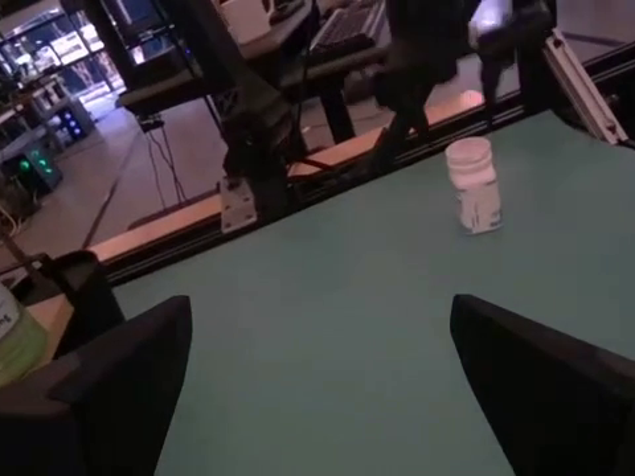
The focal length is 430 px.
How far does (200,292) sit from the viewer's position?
49.2 cm

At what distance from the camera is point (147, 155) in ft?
12.915

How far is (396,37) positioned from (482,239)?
0.202m

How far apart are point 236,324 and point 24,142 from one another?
4.660 metres

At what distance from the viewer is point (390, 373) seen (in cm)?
33.2

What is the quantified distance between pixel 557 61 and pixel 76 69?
4.669 metres

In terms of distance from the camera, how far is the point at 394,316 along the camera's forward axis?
376 millimetres

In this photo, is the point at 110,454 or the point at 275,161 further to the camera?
the point at 275,161

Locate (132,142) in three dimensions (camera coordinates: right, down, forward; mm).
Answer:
(-1965, -1020, 4416)

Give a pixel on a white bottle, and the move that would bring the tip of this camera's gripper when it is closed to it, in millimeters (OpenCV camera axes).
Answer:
(475, 185), offset (141, -68, 292)

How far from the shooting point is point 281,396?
34.5 cm

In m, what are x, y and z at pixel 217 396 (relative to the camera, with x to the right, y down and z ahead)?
(-0.087, 0.137, 0.364)

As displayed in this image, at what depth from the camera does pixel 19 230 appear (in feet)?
11.511

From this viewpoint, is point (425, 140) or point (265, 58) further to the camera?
point (265, 58)

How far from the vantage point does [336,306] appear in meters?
0.408

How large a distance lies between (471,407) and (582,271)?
5.97 inches

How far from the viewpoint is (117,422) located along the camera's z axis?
0.222 feet

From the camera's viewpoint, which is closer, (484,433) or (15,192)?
(484,433)
